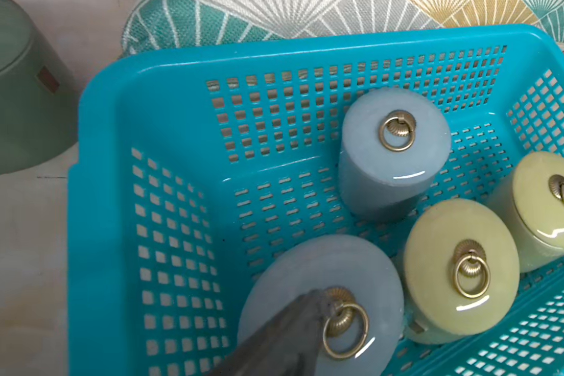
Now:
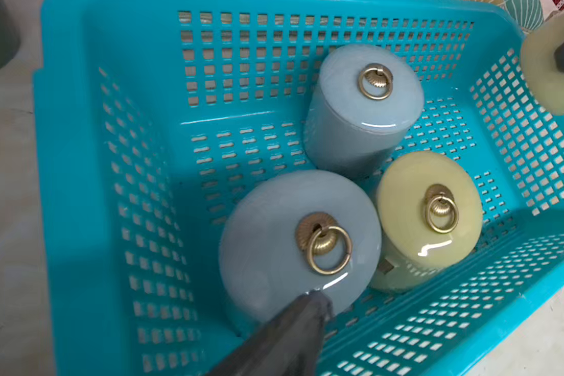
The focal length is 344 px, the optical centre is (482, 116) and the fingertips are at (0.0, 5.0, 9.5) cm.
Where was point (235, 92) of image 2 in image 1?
[271, 145]
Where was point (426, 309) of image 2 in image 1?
[474, 359]
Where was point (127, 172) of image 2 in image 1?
[158, 249]
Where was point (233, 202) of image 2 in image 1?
[271, 256]
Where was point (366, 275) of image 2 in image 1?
[391, 343]
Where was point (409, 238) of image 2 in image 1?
[437, 304]
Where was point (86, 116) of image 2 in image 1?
[116, 203]
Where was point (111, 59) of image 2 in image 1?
[146, 136]
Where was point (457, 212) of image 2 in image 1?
[489, 271]
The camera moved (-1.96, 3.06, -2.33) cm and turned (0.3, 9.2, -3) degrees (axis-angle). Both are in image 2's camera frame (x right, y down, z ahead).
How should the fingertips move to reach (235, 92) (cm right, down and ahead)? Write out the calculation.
In image 1: (271, 145)
Lens distortion: small
With the camera's turn undone = (271, 145) rotated by (-0.3, -9.2, 3) degrees = (184, 137)
Disparity in x = 184 - 235 = -51 px
Pixels from centre = 184 - 482 = -298 px
Depth = (focal length * move right - pixels from centre * move ahead) / disparity = (344 * (-1.96) - (-298) * (-2.33)) / (-51) = (-674.24 - 694.34) / (-51) = -1368.58 / (-51) = 26.8 cm
Right of the camera = (x - centre x) * depth / focal length = (235 - 482) * 26.8 / 344 = -19.2 cm
Down from the camera = (y - centre y) * depth / focal length = (92 - 116) * 26.8 / 344 = -1.9 cm
From the fingertips = (right, down, depth) - fingertips = (-19.2, -1.9, 26.8) - (0.0, 5.0, 9.5) = (-19.2, -6.9, 17.3) cm
Would closing now pinch that exact spot? no
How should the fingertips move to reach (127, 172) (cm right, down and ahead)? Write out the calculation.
In image 1: (158, 249)
Lens distortion: small
With the camera's turn undone = (158, 249) rotated by (-0.3, -9.2, 3) degrees = (24, 255)
Disparity in x = 24 - 127 = -103 px
Pixels from centre = 24 - 482 = -458 px
Depth = (focal length * move right - pixels from centre * move ahead) / disparity = (344 * (-1.96) - (-458) * (-2.33)) / (-103) = (-674.24 - 1067.14) / (-103) = -1741.38 / (-103) = 16.9 cm
Right of the camera ≈ -17.5 cm
Down from the camera ≈ 2.6 cm
From the fingertips = (right, down, depth) - fingertips = (-17.5, 2.6, 16.9) - (0.0, 5.0, 9.5) = (-17.5, -2.4, 7.4) cm
Would closing now pinch that exact spot? no
